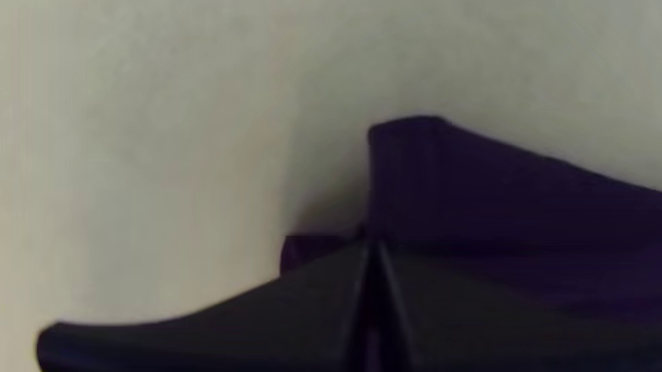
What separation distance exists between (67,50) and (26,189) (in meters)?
0.066

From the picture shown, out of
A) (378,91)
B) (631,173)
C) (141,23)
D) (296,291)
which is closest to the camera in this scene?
(296,291)

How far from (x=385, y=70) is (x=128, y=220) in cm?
13.6

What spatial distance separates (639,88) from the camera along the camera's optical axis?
253 millimetres

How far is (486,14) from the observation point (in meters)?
0.225

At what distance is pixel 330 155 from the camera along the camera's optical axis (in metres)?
0.222

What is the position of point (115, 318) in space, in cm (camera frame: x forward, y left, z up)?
(21.5, 10.4, -6.6)

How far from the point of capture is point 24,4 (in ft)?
0.594

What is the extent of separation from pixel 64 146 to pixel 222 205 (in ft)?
0.254

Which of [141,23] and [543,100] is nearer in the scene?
[141,23]

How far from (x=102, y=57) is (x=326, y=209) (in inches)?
4.81

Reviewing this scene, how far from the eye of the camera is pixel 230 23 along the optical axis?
202mm

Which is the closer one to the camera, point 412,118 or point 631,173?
point 412,118

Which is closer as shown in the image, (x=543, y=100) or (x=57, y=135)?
(x=57, y=135)

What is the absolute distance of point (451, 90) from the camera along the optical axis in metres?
0.228

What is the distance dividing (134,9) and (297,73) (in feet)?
0.260

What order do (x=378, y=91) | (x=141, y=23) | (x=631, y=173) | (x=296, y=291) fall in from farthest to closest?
(x=631, y=173) → (x=378, y=91) → (x=141, y=23) → (x=296, y=291)

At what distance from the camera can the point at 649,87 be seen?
0.255 meters

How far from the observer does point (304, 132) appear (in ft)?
0.713

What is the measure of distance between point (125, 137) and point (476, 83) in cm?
16.7

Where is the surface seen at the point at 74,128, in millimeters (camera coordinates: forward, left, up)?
(196, 115, 23)

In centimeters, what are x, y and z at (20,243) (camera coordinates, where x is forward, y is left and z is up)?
(19.9, 14.8, -3.1)

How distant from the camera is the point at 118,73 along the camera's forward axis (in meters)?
0.196
